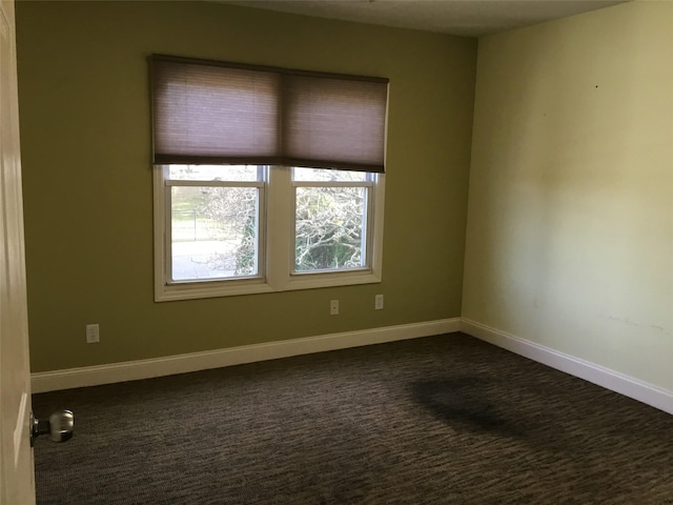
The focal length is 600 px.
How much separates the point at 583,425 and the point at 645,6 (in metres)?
2.52

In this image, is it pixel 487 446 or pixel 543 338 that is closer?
pixel 487 446

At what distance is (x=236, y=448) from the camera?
305 centimetres

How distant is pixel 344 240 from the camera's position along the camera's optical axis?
4.67 m

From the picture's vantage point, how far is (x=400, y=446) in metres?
3.12

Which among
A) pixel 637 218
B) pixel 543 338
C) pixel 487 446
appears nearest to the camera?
pixel 487 446

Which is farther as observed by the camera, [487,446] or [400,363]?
[400,363]

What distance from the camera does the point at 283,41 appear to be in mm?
4109

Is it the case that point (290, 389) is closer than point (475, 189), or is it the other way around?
point (290, 389)

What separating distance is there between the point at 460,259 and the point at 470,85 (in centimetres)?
144

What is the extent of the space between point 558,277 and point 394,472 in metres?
2.15

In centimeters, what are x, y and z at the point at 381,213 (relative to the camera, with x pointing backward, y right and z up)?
(-468, 35, 31)

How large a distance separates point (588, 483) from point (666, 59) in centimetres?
245

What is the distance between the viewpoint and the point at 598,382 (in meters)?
4.04

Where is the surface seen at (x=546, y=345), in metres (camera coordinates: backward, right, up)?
(-4.45, 1.55, -0.69)

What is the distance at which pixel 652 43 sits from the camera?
142 inches

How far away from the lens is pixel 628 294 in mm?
3828

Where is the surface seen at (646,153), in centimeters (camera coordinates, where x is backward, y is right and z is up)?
(-368, 190, 61)

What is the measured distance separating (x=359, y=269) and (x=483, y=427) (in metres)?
1.73

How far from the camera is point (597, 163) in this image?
3.98m

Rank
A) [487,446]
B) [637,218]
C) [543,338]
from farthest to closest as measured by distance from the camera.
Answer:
[543,338] → [637,218] → [487,446]

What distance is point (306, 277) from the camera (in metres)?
4.50

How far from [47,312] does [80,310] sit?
0.18 metres
